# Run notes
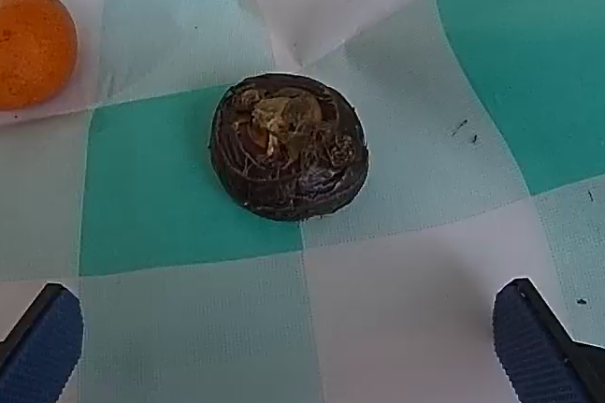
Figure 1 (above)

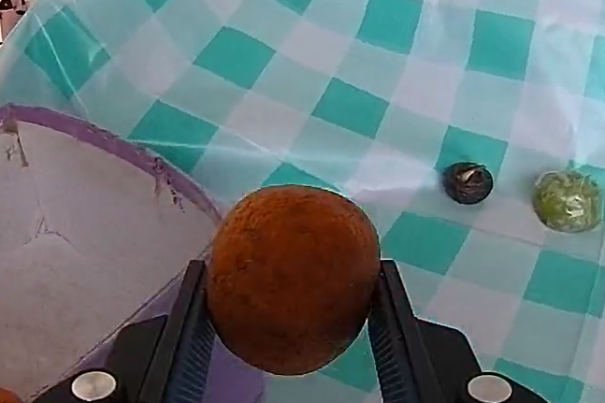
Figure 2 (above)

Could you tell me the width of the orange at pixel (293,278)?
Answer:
33 millimeters
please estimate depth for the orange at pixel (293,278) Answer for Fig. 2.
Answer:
100 millimeters
